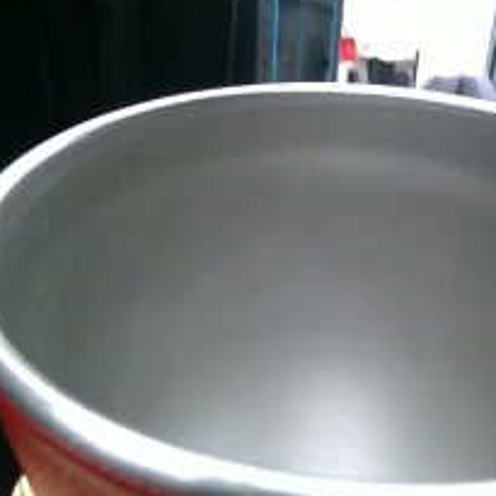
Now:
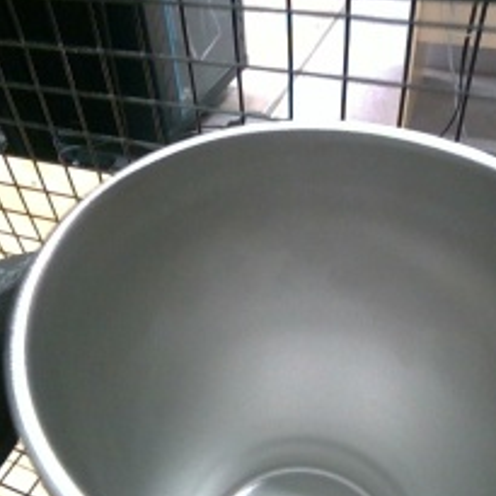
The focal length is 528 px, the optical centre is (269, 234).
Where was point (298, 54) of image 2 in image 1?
hidden
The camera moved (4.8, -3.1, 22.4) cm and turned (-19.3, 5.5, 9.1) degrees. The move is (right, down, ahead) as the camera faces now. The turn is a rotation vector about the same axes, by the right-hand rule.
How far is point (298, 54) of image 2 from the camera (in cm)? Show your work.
Match in image 1: hidden, so can't triangulate
Depth by eye ≈ 209.6 cm
